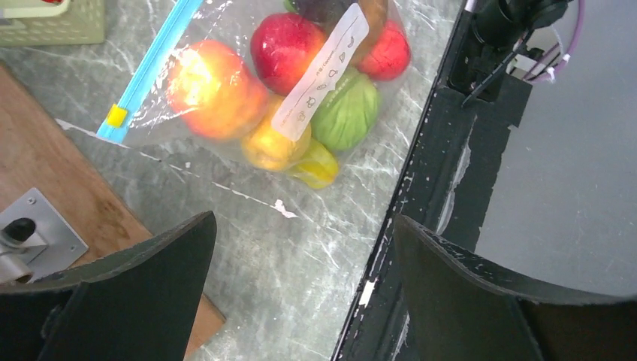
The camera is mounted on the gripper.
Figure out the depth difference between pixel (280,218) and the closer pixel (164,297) 12.1 in
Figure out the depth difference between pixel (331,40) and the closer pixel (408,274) 6.0 in
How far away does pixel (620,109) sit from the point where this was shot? 17.6 in
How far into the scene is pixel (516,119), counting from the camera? 17.2 in
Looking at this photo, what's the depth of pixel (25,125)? 15.3 in
